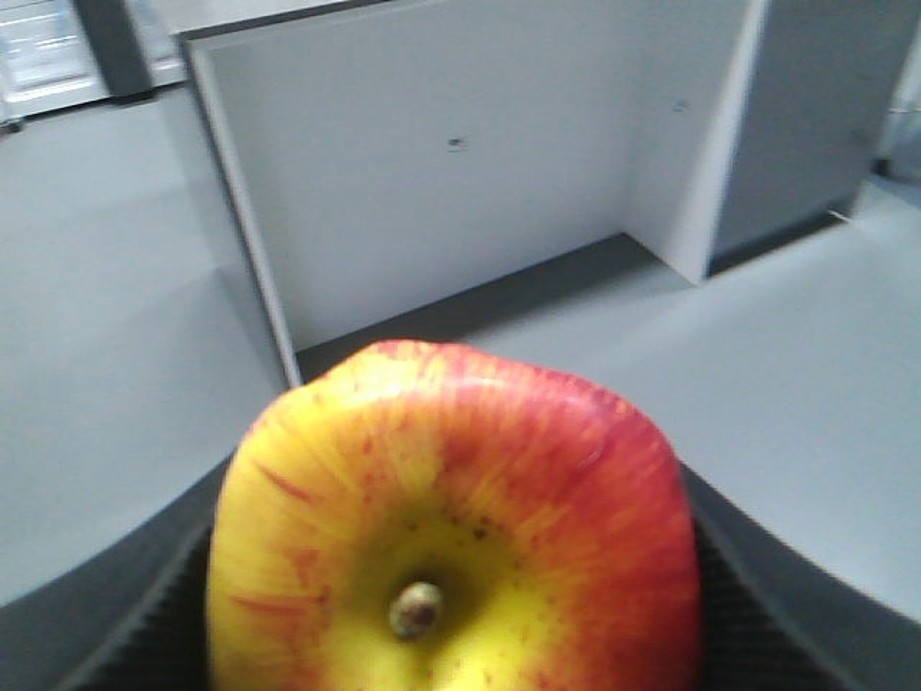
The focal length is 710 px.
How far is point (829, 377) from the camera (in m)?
1.694
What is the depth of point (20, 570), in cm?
140.7
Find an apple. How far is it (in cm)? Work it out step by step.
Pixel: (449, 517)
Edges: (216, 516), (690, 516)
Size in pixels = 690 - 216 = 474 px
True size: about 6.2 cm
Distance = focal length * true size / size in pixels = 710 * 6.2 / 474 = 9.3 cm
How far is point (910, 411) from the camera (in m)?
1.610
